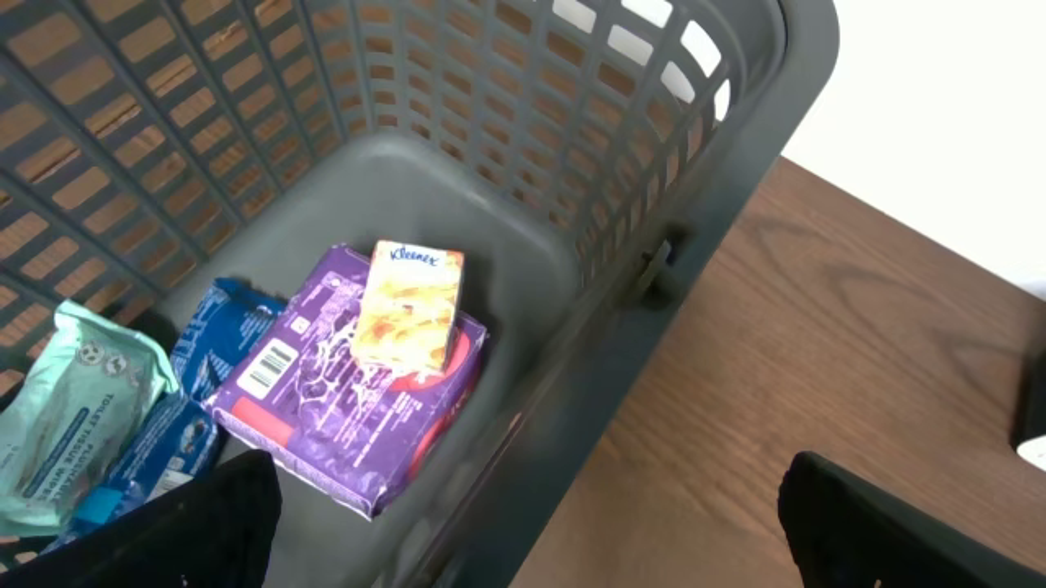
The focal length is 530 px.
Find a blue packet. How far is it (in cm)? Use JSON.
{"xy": [208, 334], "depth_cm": 33.9}
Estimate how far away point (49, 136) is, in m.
0.249
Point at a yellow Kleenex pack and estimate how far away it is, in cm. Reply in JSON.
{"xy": [414, 306], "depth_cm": 30.9}
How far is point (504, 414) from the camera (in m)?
0.362
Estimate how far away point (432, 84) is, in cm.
38.0
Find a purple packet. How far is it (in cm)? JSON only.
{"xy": [353, 392], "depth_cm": 30.8}
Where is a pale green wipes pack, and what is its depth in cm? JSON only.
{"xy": [69, 415], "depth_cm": 29.3}
